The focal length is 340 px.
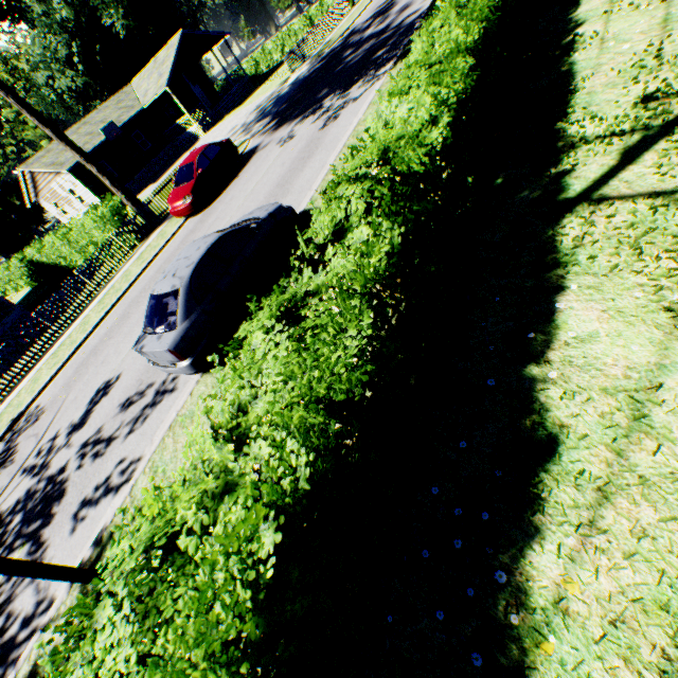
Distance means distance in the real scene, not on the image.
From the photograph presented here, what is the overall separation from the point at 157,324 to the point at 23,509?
18.1 feet

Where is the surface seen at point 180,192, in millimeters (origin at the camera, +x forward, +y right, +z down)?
(15312, -7154, -6627)

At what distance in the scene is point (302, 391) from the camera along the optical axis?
9.02ft

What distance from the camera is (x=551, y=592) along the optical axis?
8.72 feet

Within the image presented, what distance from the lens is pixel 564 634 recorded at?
2.50 metres

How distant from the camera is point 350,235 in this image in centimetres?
355

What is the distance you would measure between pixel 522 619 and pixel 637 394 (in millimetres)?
2189

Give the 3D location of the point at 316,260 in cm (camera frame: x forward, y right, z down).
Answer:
(370, -25, -86)

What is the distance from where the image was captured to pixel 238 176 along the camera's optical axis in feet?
52.5

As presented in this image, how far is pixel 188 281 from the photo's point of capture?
255 inches

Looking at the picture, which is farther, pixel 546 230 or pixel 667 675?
pixel 546 230

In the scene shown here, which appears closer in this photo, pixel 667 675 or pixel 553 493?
pixel 667 675

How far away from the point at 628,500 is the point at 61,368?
51.2 feet

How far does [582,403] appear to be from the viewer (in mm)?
3320

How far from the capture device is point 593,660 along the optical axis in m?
2.36

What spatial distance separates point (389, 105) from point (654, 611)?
653cm

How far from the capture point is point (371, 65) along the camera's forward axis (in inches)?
620

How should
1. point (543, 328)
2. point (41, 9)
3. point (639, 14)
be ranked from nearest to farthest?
point (543, 328) < point (639, 14) < point (41, 9)

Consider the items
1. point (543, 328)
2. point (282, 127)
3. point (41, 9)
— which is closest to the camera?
point (543, 328)

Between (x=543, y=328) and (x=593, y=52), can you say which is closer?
(x=543, y=328)

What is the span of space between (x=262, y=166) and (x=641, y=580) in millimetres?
16429

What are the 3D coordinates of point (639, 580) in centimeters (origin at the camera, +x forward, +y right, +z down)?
(247, 219, 176)

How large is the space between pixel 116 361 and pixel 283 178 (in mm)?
8288
